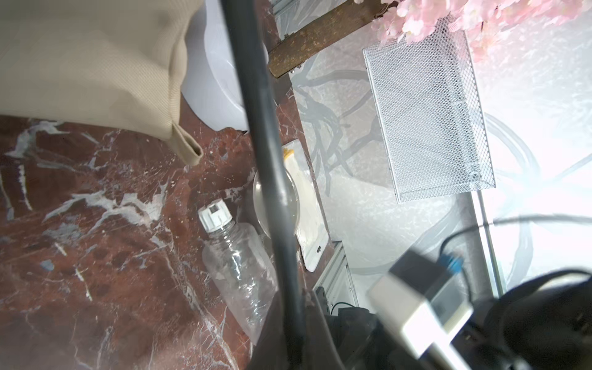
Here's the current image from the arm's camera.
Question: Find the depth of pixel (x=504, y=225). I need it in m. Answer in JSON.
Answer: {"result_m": 0.498}

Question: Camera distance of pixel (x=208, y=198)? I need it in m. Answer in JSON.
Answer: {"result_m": 0.286}

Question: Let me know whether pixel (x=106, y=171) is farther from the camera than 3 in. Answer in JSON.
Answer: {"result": true}

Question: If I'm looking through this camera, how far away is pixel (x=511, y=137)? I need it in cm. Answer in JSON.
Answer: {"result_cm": 46.9}

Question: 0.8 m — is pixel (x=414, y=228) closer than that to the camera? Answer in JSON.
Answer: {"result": true}

